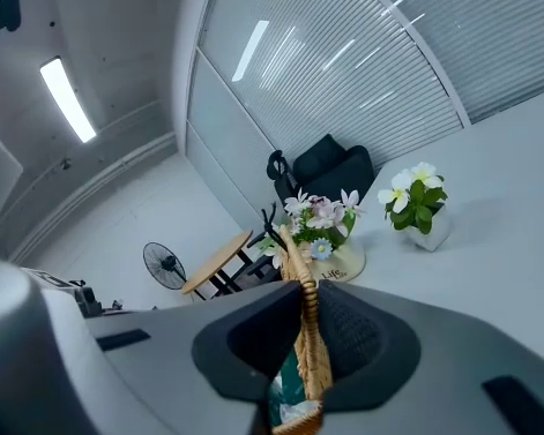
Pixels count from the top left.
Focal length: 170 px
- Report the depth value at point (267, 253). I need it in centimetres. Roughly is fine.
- ~38 centimeters
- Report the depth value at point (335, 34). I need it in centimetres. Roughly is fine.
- ~49 centimeters
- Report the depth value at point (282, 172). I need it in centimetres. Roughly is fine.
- ~109 centimeters
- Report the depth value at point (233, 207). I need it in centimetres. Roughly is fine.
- ~278 centimeters
